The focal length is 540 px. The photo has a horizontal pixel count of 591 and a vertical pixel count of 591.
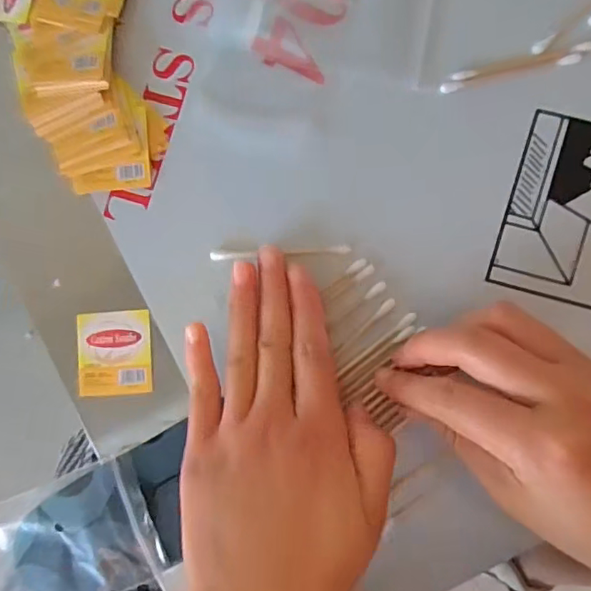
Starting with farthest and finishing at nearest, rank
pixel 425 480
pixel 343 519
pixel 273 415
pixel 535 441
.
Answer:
pixel 425 480 > pixel 273 415 > pixel 343 519 > pixel 535 441

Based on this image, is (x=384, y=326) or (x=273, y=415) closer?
(x=273, y=415)

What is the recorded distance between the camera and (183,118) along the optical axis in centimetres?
28.8

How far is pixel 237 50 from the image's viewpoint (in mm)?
287

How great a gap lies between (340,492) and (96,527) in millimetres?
136

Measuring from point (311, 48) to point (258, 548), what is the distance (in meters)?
0.243

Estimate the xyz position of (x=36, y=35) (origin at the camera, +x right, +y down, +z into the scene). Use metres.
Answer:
(-0.137, -0.138, 0.285)

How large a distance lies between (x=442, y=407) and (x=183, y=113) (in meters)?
0.199

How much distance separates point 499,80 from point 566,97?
3.5 cm

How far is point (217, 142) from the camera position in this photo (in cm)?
28.6

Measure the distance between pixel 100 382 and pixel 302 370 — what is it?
0.112 meters

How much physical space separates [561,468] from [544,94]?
186mm

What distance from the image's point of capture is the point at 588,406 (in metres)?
0.199

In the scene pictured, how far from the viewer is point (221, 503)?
0.227m

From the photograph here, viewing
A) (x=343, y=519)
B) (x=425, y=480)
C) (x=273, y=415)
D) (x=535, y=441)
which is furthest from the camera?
(x=425, y=480)

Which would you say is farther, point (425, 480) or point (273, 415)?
point (425, 480)

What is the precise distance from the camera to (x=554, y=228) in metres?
0.271

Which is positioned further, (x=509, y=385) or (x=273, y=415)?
(x=273, y=415)

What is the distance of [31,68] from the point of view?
0.281 m

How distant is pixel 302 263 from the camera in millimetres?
271

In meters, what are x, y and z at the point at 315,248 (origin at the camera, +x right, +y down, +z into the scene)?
(0.010, -0.024, 0.274)

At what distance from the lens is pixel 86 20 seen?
28.5cm

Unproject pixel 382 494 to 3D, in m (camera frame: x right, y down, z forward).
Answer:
(0.038, 0.085, 0.231)
